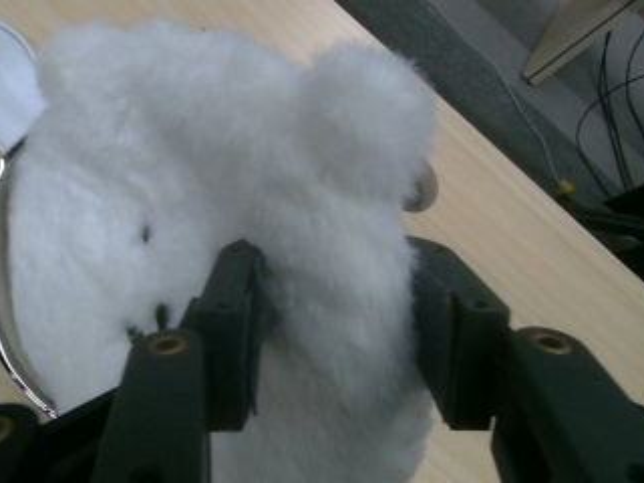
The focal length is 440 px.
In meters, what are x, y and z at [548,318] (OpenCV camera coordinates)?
(0.157, 0.054, 0.316)

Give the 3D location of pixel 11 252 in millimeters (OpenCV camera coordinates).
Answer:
(-96, 3, 127)

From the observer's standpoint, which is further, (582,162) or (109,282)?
(582,162)

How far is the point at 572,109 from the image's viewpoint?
1335 millimetres

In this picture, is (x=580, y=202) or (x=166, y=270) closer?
(x=166, y=270)

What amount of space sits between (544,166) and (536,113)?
0.160 meters

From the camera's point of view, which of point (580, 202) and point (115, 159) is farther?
point (580, 202)

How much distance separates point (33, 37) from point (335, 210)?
227 mm

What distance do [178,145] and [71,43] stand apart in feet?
0.146

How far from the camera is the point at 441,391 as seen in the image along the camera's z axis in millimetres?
78

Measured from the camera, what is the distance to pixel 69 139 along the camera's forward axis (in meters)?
0.118

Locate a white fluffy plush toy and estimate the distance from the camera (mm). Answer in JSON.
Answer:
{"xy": [220, 151], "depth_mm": 104}

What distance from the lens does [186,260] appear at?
0.373 ft

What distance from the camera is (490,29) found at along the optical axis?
129.0cm

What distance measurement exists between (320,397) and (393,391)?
20mm

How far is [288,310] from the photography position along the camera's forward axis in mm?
92

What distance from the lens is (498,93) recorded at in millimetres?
1231

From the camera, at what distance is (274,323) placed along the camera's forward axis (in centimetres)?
9.3
